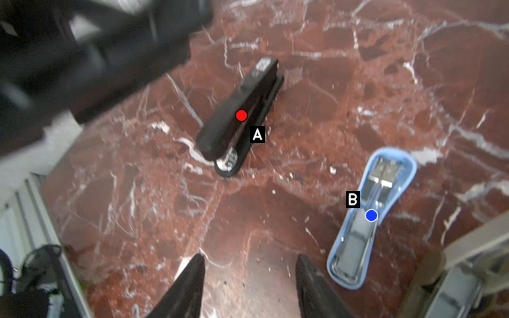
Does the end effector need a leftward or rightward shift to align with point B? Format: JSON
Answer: {"result": "right"}
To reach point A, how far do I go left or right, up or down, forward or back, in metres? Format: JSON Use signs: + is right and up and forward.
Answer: {"right_m": -0.004, "up_m": 0.039, "forward_m": 0.136}
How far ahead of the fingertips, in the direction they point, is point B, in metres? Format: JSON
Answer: {"result_m": 0.051}
